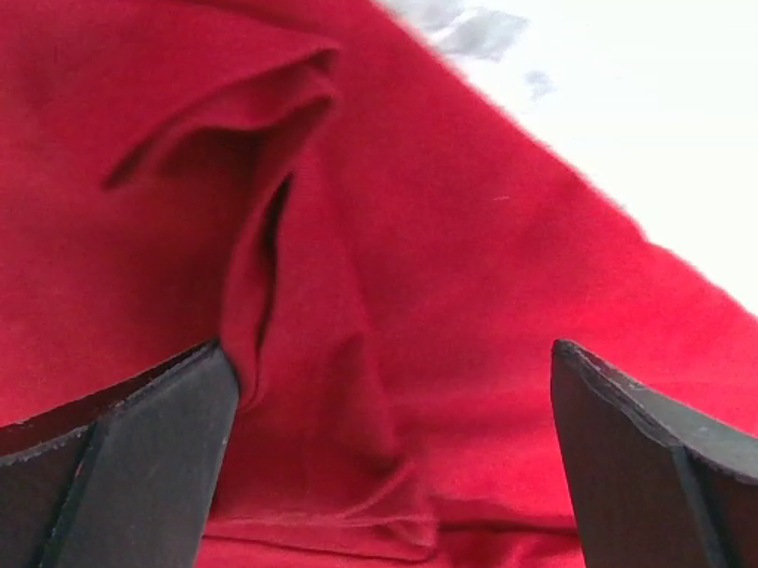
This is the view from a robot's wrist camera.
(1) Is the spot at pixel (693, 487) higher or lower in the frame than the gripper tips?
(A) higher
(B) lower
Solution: B
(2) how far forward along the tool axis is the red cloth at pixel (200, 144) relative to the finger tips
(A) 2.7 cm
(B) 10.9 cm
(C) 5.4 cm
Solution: A
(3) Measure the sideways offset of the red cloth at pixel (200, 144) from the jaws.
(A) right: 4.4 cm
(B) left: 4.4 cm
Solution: B
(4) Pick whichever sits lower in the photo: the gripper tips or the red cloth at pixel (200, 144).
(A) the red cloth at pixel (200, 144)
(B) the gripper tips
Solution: B
